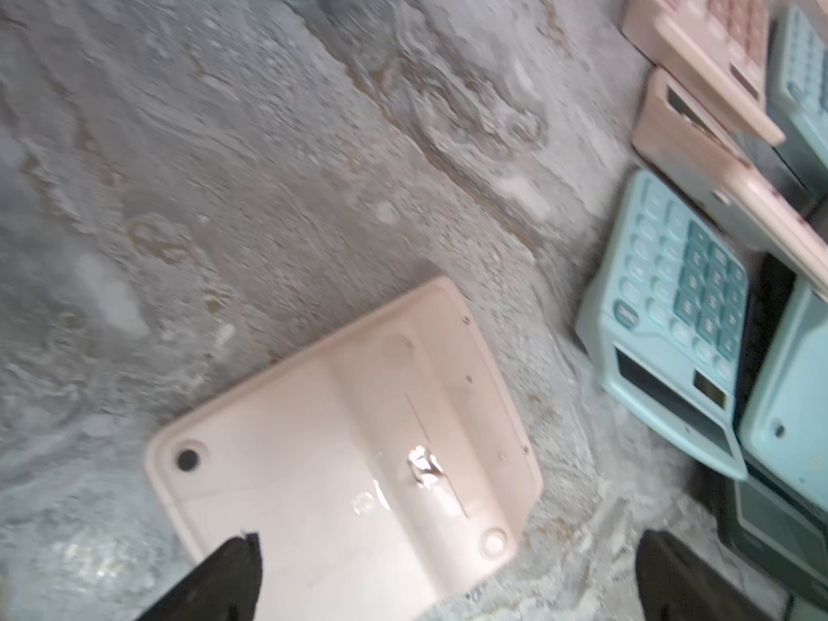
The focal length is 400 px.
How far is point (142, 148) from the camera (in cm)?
15.2
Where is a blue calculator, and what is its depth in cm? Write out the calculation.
Position in the image: (662, 311)
Opposite edges: (660, 434), (662, 181)
Apparent size = √((662 - 660)² + (434 - 181)²) = 253 px
Physical size ≈ 14.6 cm
Depth = focal length × physical size / apparent size = 400 × 14.6 / 253 = 23.1 cm
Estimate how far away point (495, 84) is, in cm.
21.6
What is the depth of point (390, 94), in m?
0.19
